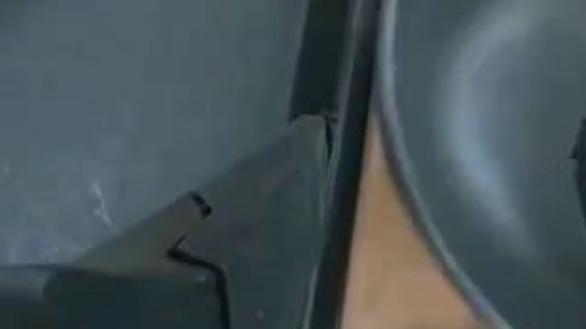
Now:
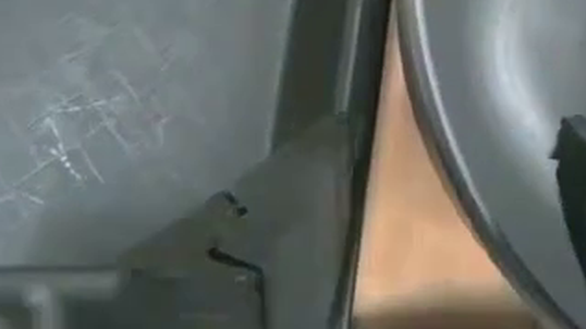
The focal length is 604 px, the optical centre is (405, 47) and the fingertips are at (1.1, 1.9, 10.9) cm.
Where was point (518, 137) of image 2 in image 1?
[478, 199]
